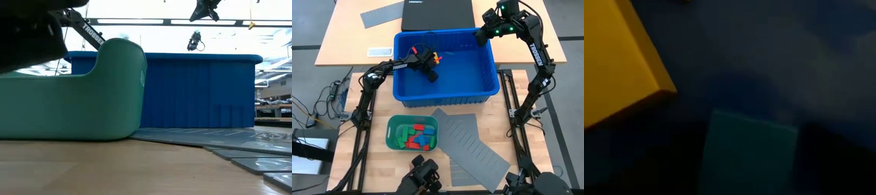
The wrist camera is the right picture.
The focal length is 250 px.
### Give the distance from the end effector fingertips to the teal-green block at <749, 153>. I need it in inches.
Around 0.7 in.

